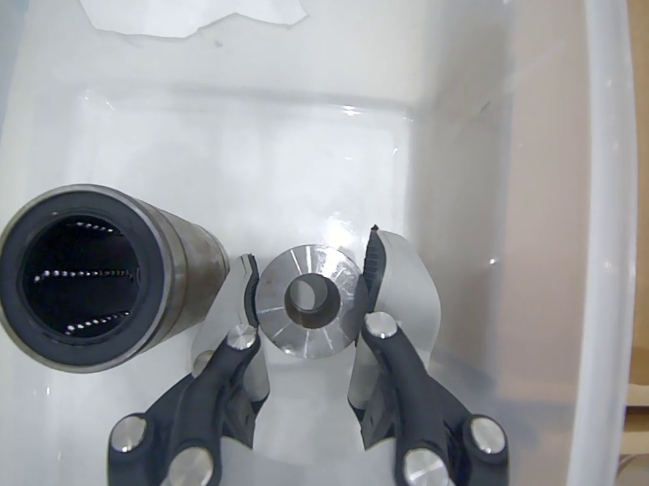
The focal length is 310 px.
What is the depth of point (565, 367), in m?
0.065
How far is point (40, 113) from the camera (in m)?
0.147
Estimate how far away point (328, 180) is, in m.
0.157
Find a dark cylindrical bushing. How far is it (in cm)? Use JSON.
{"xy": [95, 276], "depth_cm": 11.5}
